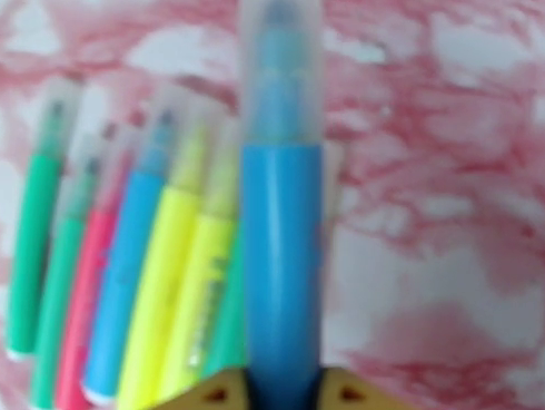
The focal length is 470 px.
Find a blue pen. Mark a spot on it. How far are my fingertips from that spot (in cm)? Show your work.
Where the fingertips would meet: at (301, 400), depth: about 9.0 cm
Blue pen: at (281, 106), depth: about 7.7 cm
Forward = object depth - fingertip depth = 7.7 - 9.0 = -1.3 cm
Right of the fingertips: about -0.4 cm
Down from the fingertips: about -5.9 cm
Straight-line distance = sqrt(forward^2 + right^2 + down^2) = sqrt((-1.3)^2 + (-0.4)^2 + (-5.9)^2) = 6.1 cm
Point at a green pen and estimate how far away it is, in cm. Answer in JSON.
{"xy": [57, 127], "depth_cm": 19.5}
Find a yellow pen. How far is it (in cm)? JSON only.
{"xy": [180, 199], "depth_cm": 16.5}
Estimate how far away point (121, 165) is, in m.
0.18
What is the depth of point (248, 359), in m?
0.08
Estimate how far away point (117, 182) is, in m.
0.18
